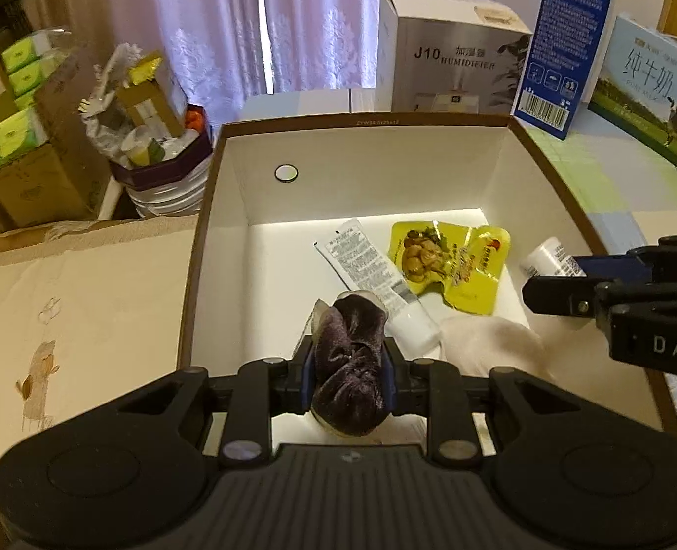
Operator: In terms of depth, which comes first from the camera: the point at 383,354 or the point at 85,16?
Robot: The point at 383,354
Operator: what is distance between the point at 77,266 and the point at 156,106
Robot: 40.9 cm
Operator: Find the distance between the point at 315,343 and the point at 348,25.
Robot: 134.0 cm
